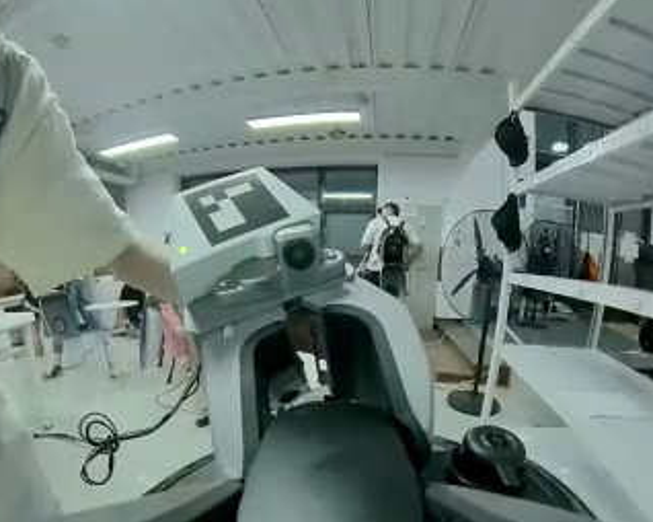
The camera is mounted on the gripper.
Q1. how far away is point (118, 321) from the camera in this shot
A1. Maybe 404.2 centimeters.

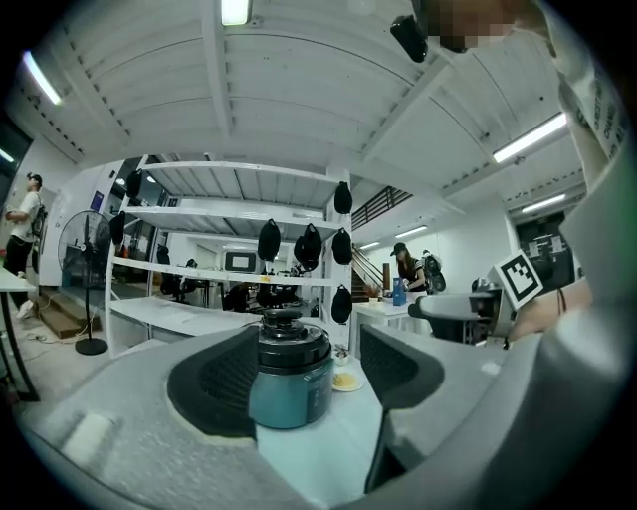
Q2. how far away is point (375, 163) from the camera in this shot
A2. Maybe 211.2 centimeters.

